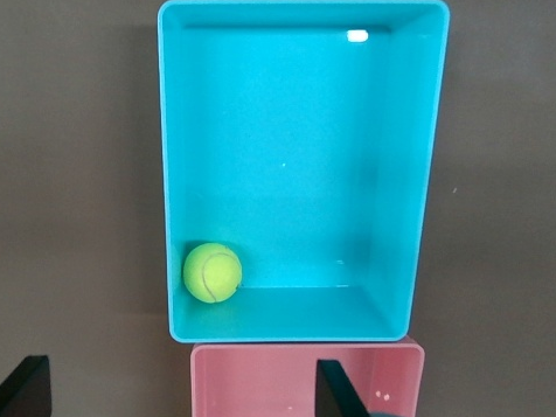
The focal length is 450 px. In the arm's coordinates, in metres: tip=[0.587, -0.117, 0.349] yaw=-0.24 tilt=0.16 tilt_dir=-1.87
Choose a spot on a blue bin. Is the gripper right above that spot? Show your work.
Blue bin: pixel (300, 103)
Going straight down, the gripper lands at: (206, 171)
Error right in the image: about 0.102 m
Error up in the image: about 0.074 m
Image right, in the arm's axes = (cos(yaw), sin(yaw)) = (cos(-0.24), sin(-0.24)) = (0.971, -0.238)
Image up, in the arm's axes = (-sin(yaw), cos(yaw)) = (0.238, 0.971)
Move = error right * image right + error up * image up = 0.102 * (0.971, -0.238) + 0.074 * (0.238, 0.971) = (0.117, 0.048) m
New position = tip + move = (0.587, -0.117) + (0.117, 0.048) = (0.704, -0.069) m
Distance to move = sqrt(0.117^2 + 0.048^2) = 0.126 m
Lined up (within 0.02 m)? 0.126 >= 0.02, so no
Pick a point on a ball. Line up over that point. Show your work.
Ball: pixel (212, 270)
Going straight down, the gripper lands at: (206, 171)
Error right in the image: about 0.006 m
Error up in the image: about -0.094 m
Image right, in the arm's axes = (cos(yaw), sin(yaw)) = (cos(-0.24), sin(-0.24)) = (0.971, -0.238)
Image up, in the arm's axes = (-sin(yaw), cos(yaw)) = (0.238, 0.971)
Move = error right * image right + error up * image up = 0.006 * (0.971, -0.238) + (-0.094) * (0.238, 0.971) = (-0.017, -0.093) m
New position = tip + move = (0.587, -0.117) + (-0.017, -0.093) = (0.570, -0.210) m
Distance to move = sqrt((-0.017)^2 + (-0.093)^2) = 0.095 m
Already lined up (within 0.02 m)? 0.095 >= 0.02, so no
